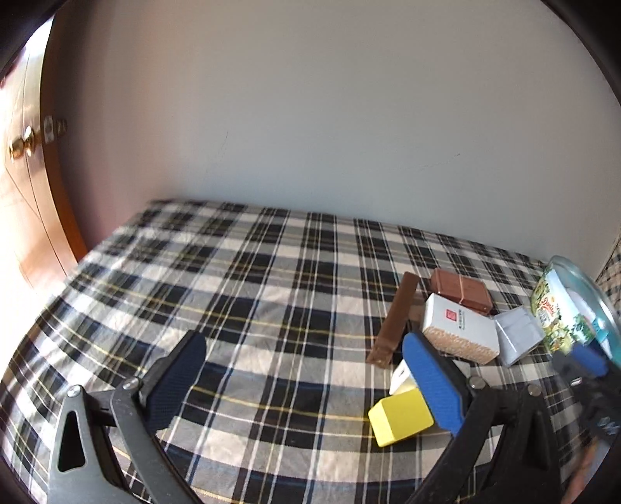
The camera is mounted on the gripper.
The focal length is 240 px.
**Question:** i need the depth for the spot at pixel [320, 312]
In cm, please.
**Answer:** 19.9 cm.

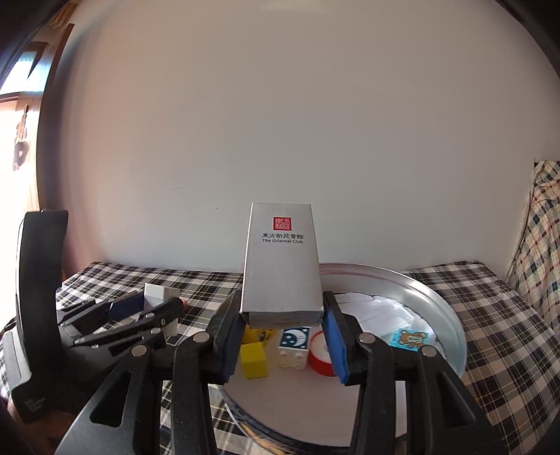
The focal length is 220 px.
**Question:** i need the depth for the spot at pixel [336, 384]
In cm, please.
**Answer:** 17.3 cm.

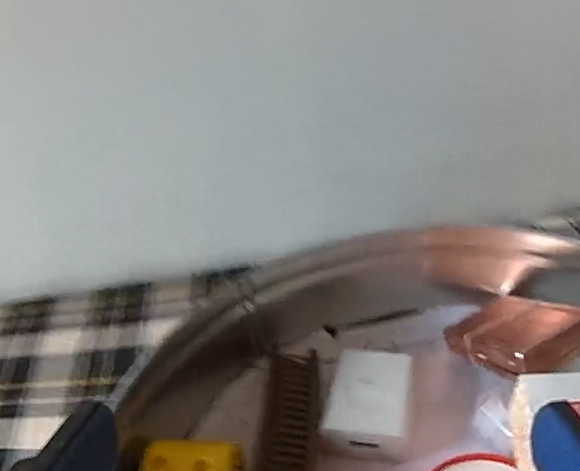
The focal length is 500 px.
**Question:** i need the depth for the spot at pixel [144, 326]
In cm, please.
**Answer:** 29.0 cm.

